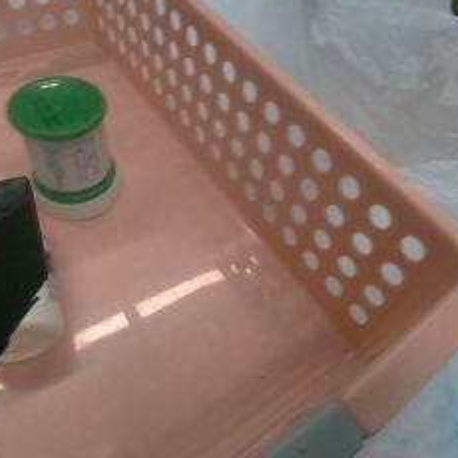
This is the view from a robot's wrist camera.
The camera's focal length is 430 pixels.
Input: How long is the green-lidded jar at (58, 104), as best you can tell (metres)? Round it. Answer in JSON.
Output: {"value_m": 0.06}
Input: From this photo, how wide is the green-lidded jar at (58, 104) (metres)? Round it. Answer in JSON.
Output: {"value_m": 0.03}
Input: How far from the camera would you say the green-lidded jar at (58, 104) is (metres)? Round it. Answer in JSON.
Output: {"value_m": 0.18}
